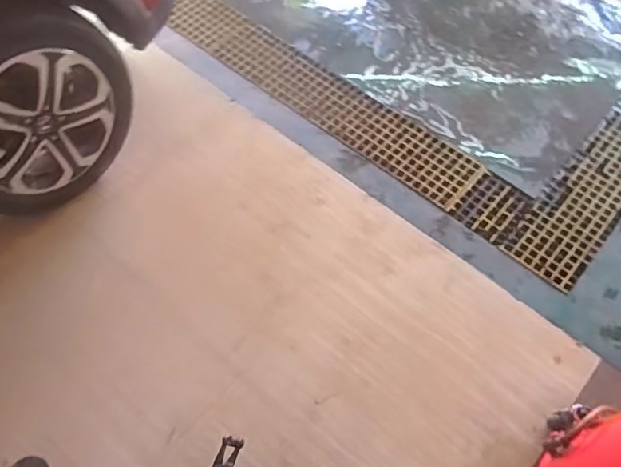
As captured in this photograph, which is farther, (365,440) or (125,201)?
(125,201)

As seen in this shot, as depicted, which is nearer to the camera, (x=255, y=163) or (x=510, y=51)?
(x=255, y=163)

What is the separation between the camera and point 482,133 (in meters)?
1.964

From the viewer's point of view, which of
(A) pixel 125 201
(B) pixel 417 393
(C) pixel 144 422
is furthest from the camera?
(A) pixel 125 201

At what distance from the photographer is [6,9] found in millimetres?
1277

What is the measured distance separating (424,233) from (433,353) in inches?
16.42

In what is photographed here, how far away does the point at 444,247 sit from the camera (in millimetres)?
1706

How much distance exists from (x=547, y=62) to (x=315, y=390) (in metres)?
1.644

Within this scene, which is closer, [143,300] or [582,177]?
[143,300]

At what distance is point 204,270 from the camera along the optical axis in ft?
5.272

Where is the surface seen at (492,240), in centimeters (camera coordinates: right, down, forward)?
(61.1, 3.1, 173.7)

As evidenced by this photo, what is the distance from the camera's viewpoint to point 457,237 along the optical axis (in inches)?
68.88

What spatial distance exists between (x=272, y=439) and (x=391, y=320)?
513mm

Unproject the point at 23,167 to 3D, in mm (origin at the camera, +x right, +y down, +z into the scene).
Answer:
(-835, -185, 1487)

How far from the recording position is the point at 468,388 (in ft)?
4.816

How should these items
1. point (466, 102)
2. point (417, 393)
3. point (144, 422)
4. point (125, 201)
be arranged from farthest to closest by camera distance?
point (466, 102) → point (125, 201) → point (417, 393) → point (144, 422)

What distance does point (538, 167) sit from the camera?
1.888 m

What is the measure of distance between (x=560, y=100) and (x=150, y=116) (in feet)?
5.157

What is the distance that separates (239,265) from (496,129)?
109.7cm

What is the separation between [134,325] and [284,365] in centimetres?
46.4

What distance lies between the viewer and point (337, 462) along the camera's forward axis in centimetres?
130.0

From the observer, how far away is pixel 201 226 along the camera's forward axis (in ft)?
5.547

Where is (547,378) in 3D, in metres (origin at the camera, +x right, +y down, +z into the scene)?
(0.690, 0.427, 1.468)
